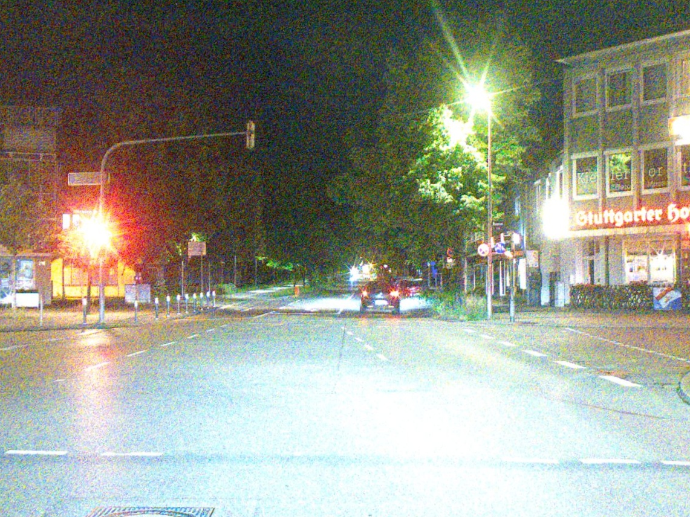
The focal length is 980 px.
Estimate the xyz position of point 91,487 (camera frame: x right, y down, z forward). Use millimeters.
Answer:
(-1834, 1580, 7042)

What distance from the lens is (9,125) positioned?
52.0m

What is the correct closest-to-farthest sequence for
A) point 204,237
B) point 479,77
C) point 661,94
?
point 661,94 → point 479,77 → point 204,237

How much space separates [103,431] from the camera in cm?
960

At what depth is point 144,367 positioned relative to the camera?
53.4 ft

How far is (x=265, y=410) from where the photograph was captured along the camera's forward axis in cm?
1135

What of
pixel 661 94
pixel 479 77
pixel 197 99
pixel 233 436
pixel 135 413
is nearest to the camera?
pixel 233 436

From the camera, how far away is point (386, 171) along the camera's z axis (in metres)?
43.3

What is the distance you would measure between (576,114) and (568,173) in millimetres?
2363

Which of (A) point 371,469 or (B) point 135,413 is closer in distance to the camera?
(A) point 371,469

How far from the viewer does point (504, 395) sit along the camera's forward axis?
12801 mm

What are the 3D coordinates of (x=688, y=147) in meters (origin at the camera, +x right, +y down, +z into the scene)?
(13.71, -4.23, 38.92)

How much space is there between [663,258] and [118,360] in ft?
108

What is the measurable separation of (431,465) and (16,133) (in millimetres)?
48639

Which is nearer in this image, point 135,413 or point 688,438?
point 688,438

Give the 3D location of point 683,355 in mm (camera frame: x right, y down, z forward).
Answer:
(6892, 1881, 19832)

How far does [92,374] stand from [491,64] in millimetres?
30126

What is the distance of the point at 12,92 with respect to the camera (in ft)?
186

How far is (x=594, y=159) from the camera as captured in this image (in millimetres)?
41716

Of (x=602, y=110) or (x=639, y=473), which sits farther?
(x=602, y=110)

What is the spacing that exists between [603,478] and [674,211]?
102 ft

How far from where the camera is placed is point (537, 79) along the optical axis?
39639 millimetres

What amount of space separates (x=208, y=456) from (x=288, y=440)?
111 centimetres
